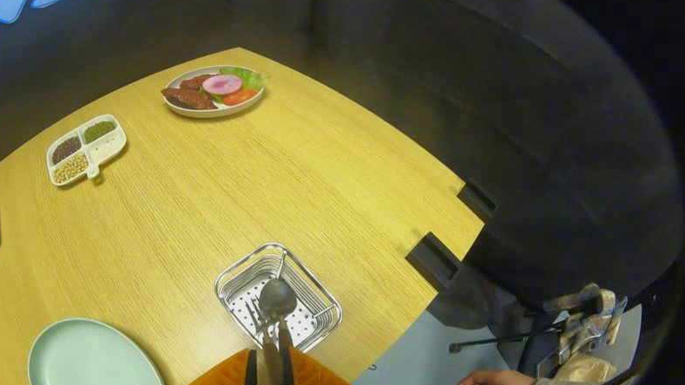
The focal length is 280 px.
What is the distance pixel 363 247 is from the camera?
375 mm

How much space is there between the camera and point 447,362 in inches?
41.09

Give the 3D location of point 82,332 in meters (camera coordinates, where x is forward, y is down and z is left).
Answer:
(0.175, 0.179, 0.294)

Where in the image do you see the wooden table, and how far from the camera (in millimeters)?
(232,188), 388 millimeters

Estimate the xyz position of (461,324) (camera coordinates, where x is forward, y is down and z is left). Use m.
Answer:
(1.181, 0.712, -0.656)

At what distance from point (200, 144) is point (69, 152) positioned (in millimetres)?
275

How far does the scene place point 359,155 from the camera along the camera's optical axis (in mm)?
500

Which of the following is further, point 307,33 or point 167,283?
point 307,33

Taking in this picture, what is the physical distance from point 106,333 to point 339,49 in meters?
1.000

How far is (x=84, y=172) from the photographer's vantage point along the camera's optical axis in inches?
12.35

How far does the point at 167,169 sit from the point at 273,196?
0.601 feet

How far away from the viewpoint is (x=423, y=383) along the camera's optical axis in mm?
944

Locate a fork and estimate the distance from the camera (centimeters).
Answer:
(255, 316), 26.6 centimeters

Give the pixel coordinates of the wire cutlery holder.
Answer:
[308,291]

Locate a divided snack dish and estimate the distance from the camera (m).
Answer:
(86,149), 0.344 m

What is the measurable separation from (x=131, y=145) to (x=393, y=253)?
0.493 meters

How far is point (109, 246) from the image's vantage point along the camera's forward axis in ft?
0.895

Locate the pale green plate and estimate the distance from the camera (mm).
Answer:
(93, 375), 149 mm

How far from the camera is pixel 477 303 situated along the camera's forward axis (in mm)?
1257

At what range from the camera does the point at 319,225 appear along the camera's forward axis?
15.06 inches

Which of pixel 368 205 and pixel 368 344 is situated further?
pixel 368 205

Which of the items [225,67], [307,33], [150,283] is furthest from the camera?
[307,33]
